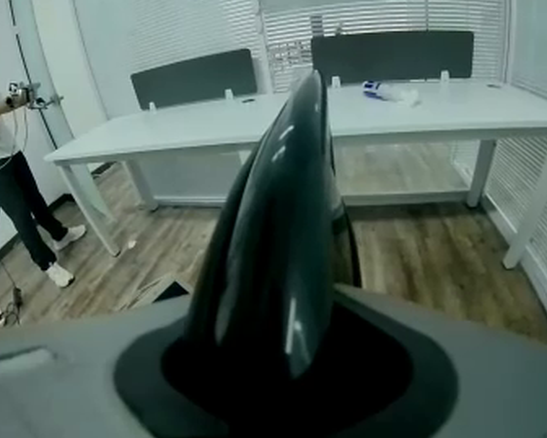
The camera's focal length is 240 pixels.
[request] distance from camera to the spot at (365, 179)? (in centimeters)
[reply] 143.9
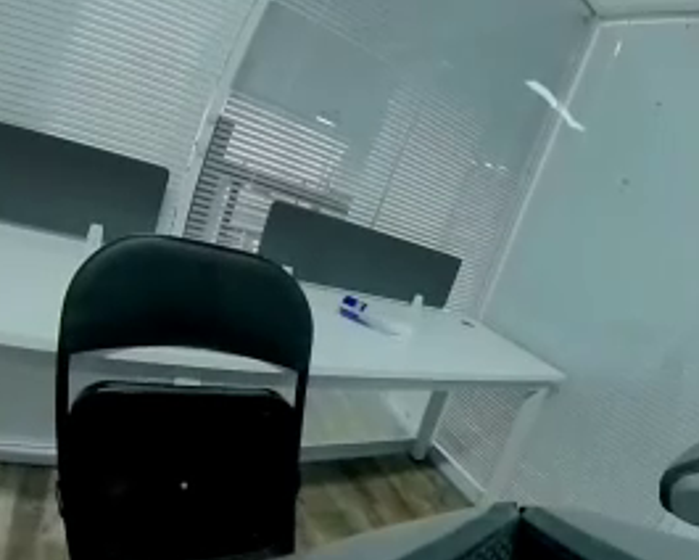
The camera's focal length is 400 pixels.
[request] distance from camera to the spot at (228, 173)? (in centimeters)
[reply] 124.5
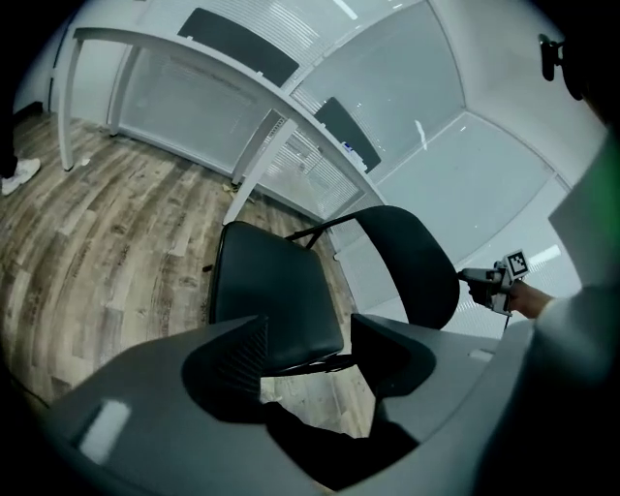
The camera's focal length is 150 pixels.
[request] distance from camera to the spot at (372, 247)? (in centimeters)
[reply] 138.7
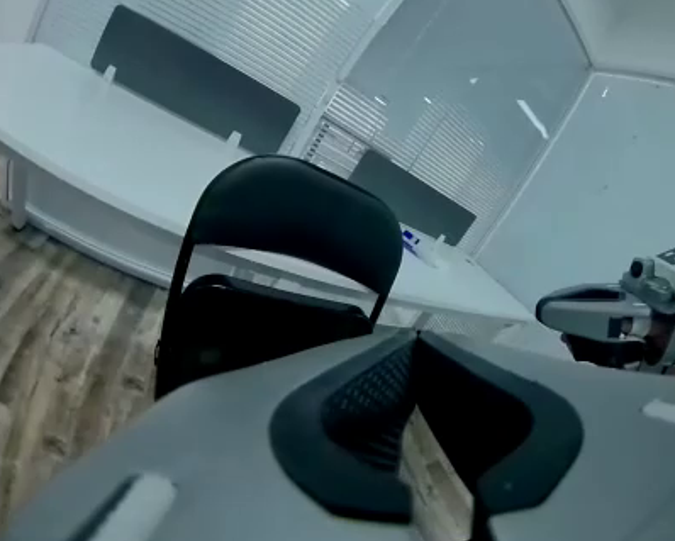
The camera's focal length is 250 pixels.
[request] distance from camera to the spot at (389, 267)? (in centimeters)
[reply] 59.8
